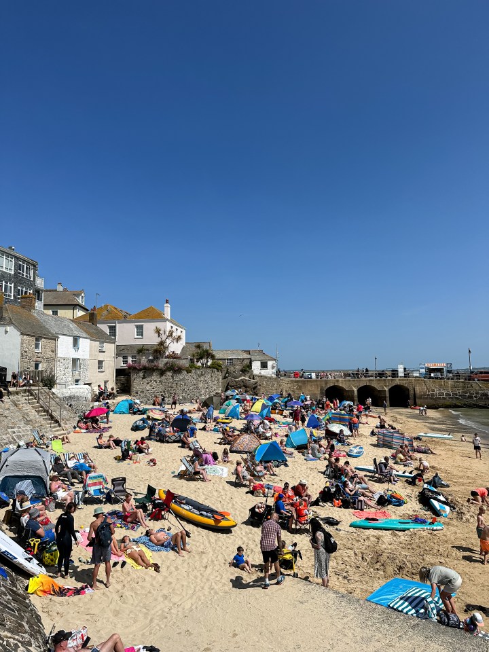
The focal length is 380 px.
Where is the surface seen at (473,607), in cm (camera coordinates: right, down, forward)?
(419, 514, 700)

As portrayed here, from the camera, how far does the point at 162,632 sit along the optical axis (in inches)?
220

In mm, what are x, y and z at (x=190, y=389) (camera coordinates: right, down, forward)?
(-4534, 5333, 32156)

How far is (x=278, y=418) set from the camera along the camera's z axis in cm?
2688

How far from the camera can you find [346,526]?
1033cm

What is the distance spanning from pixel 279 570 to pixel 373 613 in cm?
170

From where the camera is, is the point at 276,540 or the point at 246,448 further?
the point at 246,448

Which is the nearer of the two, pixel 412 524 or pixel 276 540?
pixel 276 540

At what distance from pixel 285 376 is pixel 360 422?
18407mm

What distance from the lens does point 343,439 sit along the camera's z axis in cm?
2098

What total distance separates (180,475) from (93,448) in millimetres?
5005

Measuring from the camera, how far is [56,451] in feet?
45.4

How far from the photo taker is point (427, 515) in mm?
11484

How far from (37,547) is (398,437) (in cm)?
1815

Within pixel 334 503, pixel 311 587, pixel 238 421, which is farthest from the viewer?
pixel 238 421

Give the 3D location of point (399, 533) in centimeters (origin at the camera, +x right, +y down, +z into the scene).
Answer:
(409, 547, 1010)

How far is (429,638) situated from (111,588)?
16.3 ft

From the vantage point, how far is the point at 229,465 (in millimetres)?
14703

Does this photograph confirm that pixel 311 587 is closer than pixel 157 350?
Yes

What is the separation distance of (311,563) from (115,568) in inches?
159

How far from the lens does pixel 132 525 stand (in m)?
8.92

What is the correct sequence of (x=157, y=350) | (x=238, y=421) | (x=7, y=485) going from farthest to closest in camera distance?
(x=157, y=350) > (x=238, y=421) > (x=7, y=485)

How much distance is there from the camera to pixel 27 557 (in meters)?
6.38
